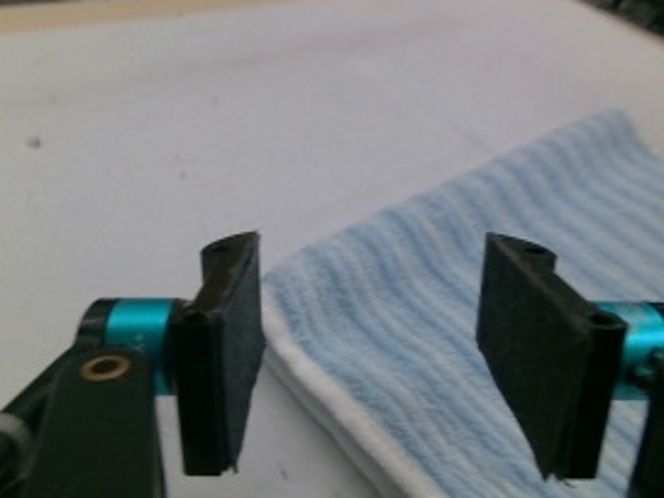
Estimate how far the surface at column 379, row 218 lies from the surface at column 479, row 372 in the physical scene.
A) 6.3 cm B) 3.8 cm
A

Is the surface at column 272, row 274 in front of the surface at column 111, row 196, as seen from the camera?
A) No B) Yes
B

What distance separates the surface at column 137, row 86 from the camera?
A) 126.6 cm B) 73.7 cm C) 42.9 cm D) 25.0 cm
D

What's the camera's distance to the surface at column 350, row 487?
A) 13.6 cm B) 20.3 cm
A

